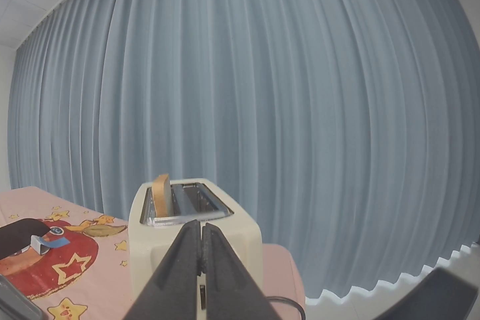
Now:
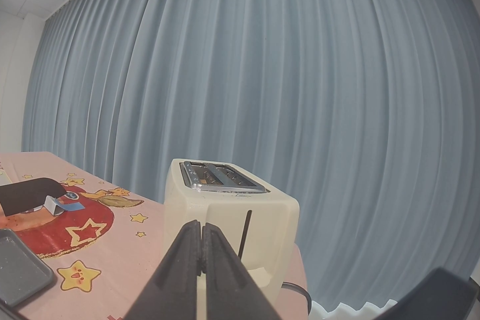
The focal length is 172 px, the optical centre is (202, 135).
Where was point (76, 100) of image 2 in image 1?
[55, 127]
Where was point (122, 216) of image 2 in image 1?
[106, 246]
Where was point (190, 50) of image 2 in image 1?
[159, 62]
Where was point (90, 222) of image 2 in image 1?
[75, 257]
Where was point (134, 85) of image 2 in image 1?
[109, 104]
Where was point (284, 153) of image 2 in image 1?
[268, 151]
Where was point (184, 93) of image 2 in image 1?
[159, 106]
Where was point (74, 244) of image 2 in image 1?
[61, 281]
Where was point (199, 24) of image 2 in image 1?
[164, 34]
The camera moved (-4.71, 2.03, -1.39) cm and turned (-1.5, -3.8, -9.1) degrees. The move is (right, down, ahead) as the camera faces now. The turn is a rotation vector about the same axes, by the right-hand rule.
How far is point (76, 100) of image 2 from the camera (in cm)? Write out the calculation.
In image 1: (55, 127)
Lens distortion: too large to triangulate
Estimated depth ≈ 146.2 cm
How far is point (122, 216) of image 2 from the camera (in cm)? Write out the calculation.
In image 1: (106, 246)
Lens distortion: too large to triangulate
Estimated depth ≈ 35.2 cm
